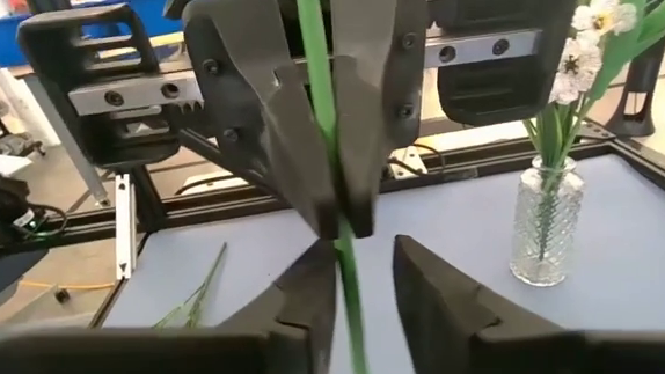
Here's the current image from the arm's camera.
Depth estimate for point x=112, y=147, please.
Approx. 14.7 centimetres
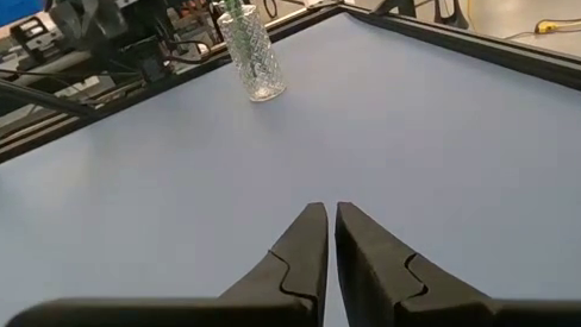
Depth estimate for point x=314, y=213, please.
Approx. 9.4 centimetres
